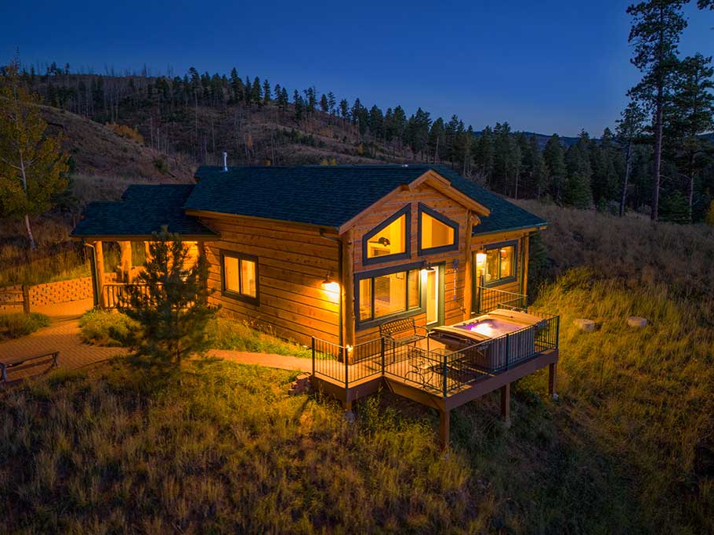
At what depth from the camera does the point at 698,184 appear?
5823cm

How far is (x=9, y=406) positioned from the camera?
8982 millimetres

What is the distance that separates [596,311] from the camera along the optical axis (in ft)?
55.7

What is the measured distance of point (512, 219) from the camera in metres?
16.9

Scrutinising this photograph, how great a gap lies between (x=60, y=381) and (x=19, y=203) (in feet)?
42.3

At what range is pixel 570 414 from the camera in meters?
12.4

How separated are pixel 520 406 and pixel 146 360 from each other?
8.32 m

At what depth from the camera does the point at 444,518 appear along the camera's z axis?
820 cm

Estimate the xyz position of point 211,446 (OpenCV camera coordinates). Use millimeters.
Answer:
(-2417, 2963, 8584)

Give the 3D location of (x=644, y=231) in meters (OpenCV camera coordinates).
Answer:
(13.06, -1.64, 23.47)

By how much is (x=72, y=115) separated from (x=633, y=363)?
54458 mm

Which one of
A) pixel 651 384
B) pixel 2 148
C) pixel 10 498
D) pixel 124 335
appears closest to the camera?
pixel 10 498

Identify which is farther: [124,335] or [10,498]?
[124,335]

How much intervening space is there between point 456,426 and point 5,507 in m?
7.85

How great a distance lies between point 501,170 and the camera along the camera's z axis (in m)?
75.6

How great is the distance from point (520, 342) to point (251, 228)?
7521 mm

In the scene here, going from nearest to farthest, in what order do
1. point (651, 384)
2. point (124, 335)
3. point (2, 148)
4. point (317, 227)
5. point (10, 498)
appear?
1. point (10, 498)
2. point (124, 335)
3. point (317, 227)
4. point (651, 384)
5. point (2, 148)

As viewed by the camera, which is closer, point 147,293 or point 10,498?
point 10,498

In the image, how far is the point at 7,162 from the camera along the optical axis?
65.6 ft

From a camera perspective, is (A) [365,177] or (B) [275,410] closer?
(B) [275,410]

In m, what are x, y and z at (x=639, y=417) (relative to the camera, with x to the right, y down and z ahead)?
(6.84, 3.63, 12.52)

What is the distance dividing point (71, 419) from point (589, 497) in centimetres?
974

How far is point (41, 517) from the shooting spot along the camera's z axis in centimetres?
688
